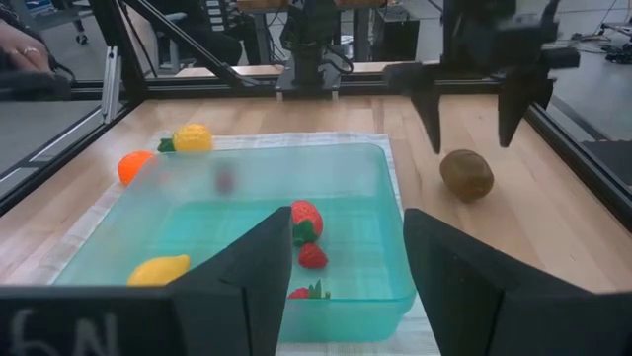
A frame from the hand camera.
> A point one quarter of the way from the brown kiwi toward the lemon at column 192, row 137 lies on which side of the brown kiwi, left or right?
left
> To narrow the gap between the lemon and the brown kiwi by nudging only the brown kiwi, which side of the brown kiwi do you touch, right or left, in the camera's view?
right
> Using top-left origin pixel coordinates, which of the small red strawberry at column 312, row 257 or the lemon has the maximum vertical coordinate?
the small red strawberry
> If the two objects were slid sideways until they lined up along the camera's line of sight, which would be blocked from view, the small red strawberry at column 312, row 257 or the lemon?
the lemon
